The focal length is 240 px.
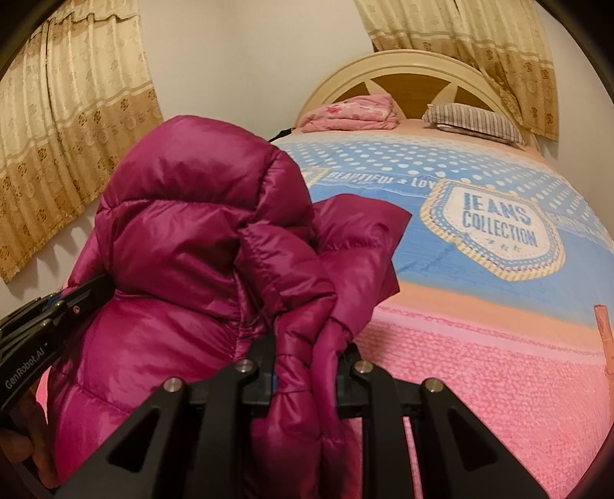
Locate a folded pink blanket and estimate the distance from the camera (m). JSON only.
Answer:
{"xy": [353, 113], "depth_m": 1.094}

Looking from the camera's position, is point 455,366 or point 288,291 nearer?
point 288,291

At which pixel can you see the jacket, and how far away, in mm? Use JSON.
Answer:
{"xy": [184, 238], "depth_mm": 102}

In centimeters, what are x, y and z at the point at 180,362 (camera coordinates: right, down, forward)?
(-5.2, 4.4, 8.6)

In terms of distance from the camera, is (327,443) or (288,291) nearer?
(327,443)

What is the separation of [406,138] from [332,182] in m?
0.60

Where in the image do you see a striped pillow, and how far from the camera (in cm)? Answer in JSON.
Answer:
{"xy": [476, 121], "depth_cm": 82.8}

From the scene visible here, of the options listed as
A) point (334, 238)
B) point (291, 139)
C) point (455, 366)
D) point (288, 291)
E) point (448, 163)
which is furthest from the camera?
point (291, 139)

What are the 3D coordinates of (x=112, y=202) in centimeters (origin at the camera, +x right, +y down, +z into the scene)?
(-12.4, -3.9, 11.5)

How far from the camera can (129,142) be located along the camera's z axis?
1.05m

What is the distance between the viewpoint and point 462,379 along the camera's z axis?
0.16 m

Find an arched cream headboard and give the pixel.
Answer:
[403, 65]

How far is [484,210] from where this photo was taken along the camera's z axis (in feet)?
1.13

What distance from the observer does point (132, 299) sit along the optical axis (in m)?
0.11

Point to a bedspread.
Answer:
(499, 346)

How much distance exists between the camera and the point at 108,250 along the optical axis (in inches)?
4.45

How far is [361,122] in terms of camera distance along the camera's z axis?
1083 mm

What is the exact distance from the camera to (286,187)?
4.73 inches

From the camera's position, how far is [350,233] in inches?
4.63

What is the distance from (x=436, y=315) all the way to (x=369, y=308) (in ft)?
0.57

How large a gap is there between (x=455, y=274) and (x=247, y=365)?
286 mm

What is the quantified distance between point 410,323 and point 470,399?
0.11 metres
